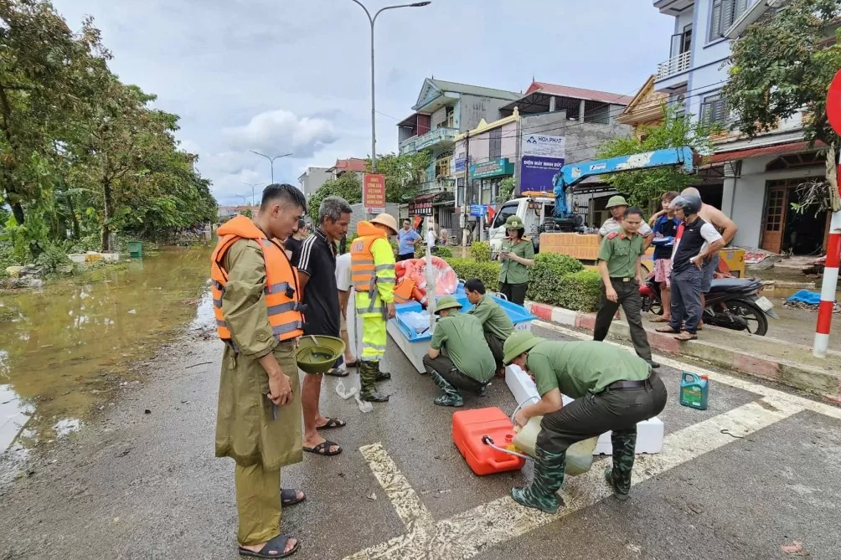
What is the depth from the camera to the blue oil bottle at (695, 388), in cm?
355.5
